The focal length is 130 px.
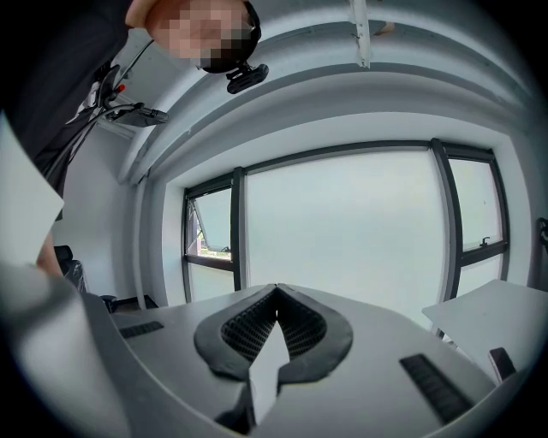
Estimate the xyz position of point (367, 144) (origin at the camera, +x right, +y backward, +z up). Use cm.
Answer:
(63.4, -70.7, 51.8)

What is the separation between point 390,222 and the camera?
680 mm

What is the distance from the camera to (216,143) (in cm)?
88.4

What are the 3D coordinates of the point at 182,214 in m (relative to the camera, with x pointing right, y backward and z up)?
(-1.148, -1.406, 0.061)

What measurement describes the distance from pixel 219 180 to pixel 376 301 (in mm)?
1658

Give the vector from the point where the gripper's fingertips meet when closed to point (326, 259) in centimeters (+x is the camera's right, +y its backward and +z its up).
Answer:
(35.5, -72.3, -22.3)

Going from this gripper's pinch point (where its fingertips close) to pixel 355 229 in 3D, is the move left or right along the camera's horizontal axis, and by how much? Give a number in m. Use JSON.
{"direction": "right", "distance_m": 0.532}

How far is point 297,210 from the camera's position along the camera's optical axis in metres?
0.94

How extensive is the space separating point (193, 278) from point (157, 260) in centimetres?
49.4

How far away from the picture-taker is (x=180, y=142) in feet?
3.06

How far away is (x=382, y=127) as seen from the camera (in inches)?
21.32

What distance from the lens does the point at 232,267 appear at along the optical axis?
1051mm

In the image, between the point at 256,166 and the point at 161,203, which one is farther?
the point at 161,203

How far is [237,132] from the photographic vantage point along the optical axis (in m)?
0.80

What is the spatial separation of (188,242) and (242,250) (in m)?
0.89

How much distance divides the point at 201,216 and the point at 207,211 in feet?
0.50

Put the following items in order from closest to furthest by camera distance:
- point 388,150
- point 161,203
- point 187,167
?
point 388,150 → point 187,167 → point 161,203

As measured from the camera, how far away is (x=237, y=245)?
102.8cm

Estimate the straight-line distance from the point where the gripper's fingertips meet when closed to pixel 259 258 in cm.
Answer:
97.8

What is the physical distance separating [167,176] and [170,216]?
1.583 feet

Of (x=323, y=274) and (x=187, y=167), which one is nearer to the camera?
(x=323, y=274)

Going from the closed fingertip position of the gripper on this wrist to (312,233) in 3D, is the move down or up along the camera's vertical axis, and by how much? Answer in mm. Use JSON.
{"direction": "down", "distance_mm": 50}

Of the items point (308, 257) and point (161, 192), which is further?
point (161, 192)

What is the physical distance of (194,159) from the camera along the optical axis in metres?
0.99

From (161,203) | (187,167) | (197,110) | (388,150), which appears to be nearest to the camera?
(197,110)

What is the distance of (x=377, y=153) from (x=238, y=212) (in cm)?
115.9

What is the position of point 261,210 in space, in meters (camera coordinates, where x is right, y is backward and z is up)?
(-0.115, -1.059, 0.069)
